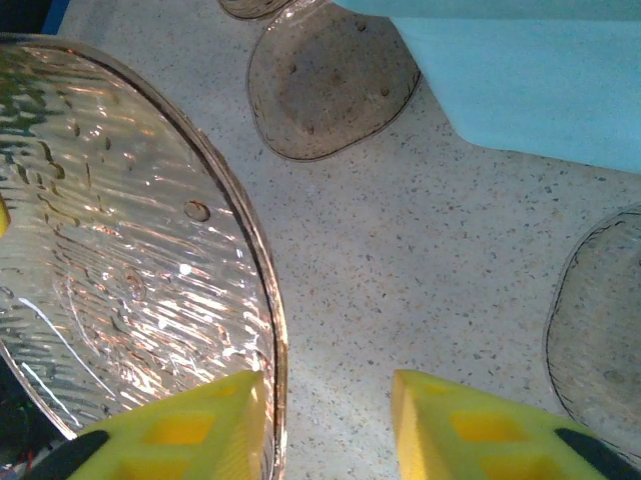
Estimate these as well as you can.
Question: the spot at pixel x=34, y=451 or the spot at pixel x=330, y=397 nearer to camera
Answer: The spot at pixel x=330, y=397

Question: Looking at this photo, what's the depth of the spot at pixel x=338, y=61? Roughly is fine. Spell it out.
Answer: Thirty-two centimetres

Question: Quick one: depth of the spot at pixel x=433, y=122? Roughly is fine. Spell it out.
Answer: Twenty-eight centimetres

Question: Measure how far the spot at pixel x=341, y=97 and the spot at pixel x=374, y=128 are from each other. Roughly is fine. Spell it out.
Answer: Four centimetres

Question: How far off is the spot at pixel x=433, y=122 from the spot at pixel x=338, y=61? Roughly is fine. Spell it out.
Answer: Ten centimetres

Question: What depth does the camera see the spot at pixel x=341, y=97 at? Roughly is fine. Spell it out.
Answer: Thirty-one centimetres

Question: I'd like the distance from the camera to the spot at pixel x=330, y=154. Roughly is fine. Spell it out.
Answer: Thirty centimetres

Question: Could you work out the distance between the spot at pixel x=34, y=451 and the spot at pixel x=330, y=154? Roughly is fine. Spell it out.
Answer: Forty-three centimetres

